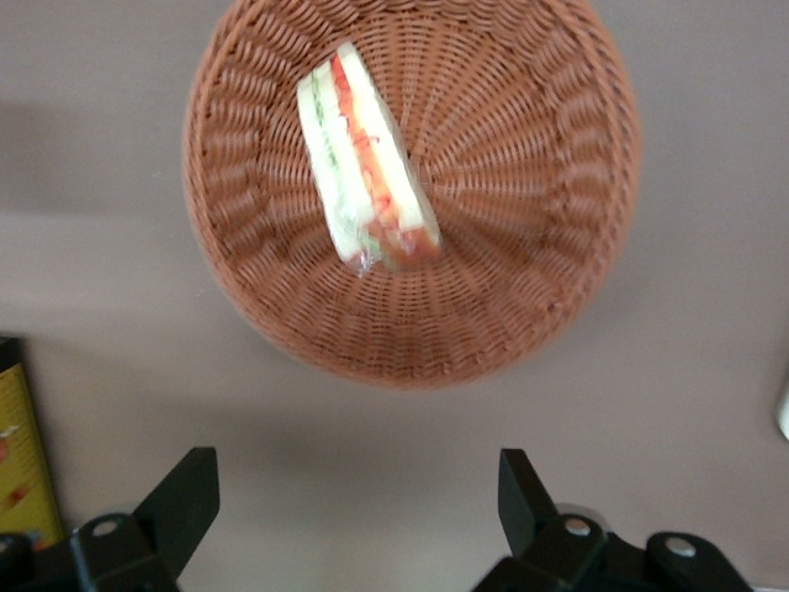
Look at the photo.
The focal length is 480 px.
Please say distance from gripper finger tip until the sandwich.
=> 0.160 m.
